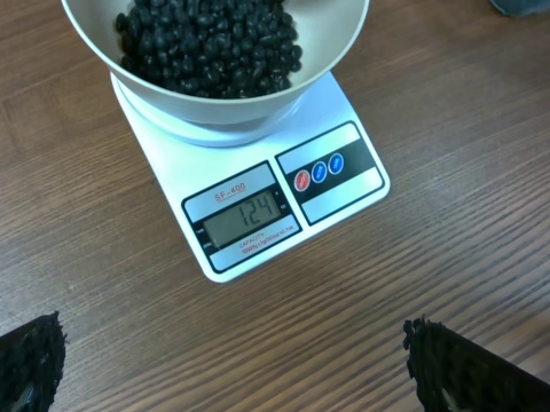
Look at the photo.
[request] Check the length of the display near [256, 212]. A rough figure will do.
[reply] 2in
